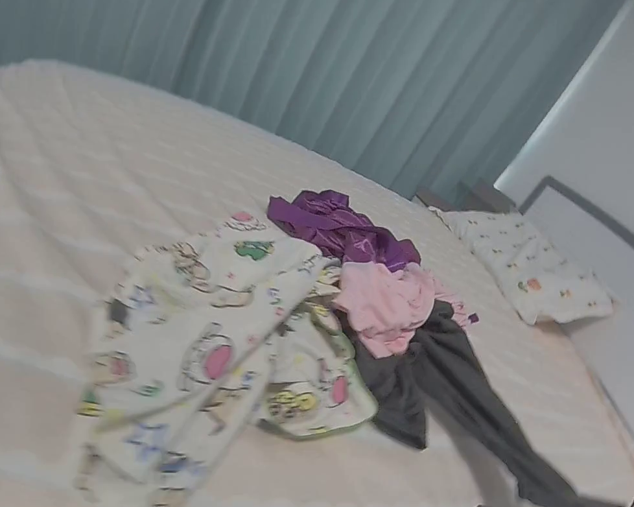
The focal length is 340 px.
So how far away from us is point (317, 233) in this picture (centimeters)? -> ~51.6 centimeters.
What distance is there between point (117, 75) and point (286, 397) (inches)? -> ~63.1 inches.
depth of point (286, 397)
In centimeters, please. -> ~24.2 centimeters.
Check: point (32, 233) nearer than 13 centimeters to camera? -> No.
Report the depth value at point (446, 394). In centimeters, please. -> ~35.1 centimeters.
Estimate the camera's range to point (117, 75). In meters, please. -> ~1.291 meters.
